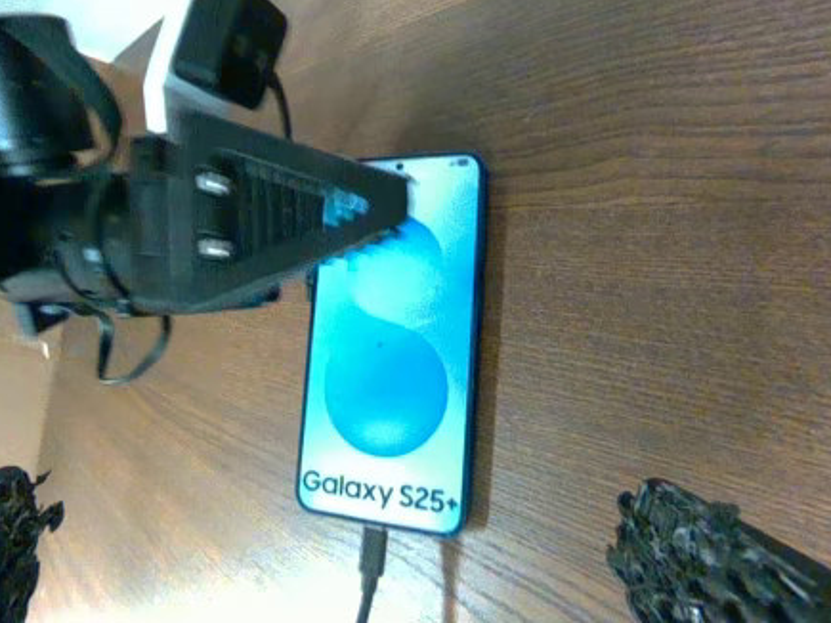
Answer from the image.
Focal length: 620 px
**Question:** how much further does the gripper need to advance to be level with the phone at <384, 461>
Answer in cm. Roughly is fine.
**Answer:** about 14 cm

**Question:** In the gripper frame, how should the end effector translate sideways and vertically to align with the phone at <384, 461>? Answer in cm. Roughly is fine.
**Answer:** 2 cm right, then 11 cm down

